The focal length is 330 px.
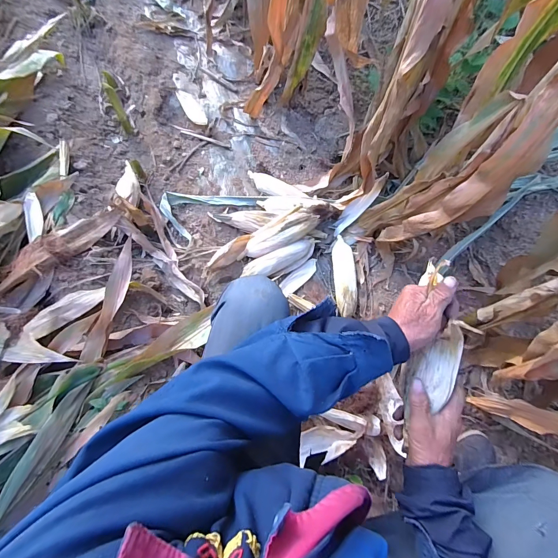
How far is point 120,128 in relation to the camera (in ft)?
4.16

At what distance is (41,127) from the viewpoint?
3.644ft

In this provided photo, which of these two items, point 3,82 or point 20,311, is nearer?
point 20,311

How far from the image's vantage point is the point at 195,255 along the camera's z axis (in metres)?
1.02

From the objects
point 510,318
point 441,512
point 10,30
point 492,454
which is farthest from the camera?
point 10,30

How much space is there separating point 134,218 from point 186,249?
7.46 inches

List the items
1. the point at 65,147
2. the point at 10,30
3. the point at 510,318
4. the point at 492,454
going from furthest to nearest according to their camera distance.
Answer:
the point at 10,30
the point at 65,147
the point at 492,454
the point at 510,318

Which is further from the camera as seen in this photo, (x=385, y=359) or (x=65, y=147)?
(x=65, y=147)

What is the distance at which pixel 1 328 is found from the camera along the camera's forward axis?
78.9 centimetres

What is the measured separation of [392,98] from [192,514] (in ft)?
2.48

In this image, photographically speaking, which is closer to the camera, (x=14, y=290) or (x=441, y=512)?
(x=441, y=512)

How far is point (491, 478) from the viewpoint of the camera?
20.83 inches

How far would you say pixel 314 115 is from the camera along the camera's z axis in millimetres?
1287

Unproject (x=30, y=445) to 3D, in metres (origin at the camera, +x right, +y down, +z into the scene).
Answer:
(-0.529, 0.350, 0.727)

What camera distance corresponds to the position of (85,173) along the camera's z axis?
108.6 centimetres

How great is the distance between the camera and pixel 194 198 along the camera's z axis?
44.58 inches

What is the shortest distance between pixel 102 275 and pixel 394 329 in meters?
0.86

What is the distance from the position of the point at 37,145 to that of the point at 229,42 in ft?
2.98

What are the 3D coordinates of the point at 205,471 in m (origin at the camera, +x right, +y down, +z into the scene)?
(-0.058, 0.152, 0.273)

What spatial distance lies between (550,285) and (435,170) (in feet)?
1.06

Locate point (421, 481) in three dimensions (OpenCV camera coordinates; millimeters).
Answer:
(175, 246, 422)

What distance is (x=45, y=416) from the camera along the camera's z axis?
29.54 inches

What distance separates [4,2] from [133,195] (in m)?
1.23
